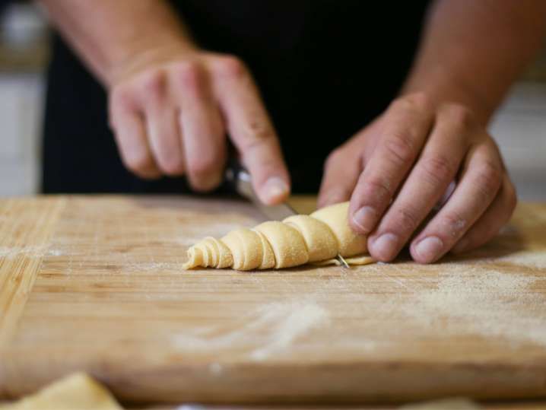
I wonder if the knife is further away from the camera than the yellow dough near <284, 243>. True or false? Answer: True
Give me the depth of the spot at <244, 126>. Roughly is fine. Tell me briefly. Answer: The distance from the camera to the spot at <244, 126> is 53 centimetres.
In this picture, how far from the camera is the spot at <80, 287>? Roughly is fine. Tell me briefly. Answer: From where the picture was taken, the spot at <80, 287> is about 41 centimetres away.
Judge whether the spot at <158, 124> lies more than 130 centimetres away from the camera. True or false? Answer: False
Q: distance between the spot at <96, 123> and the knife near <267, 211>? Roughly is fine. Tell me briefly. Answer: A string stretched from the spot at <96, 123> to the knife near <267, 211> would measure 20 centimetres.
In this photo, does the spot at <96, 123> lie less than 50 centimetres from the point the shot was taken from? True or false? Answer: False
